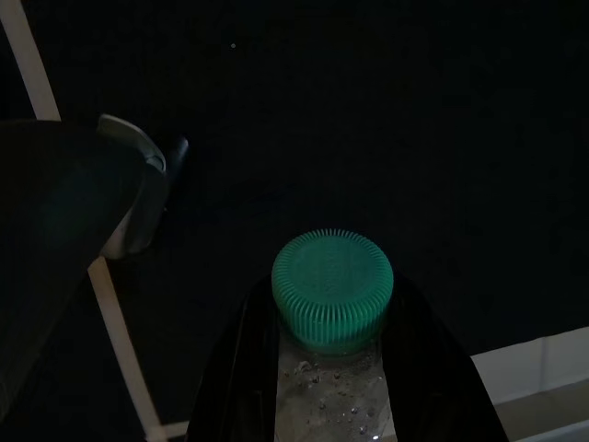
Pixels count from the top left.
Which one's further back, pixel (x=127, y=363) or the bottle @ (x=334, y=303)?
Pixel (x=127, y=363)
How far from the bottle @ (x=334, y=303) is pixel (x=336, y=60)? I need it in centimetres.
55.4 centimetres
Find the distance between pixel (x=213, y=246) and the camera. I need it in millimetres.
623 millimetres
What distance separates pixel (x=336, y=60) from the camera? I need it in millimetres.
565 millimetres
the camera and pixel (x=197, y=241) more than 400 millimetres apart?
Yes
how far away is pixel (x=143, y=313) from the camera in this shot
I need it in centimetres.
63.2 centimetres
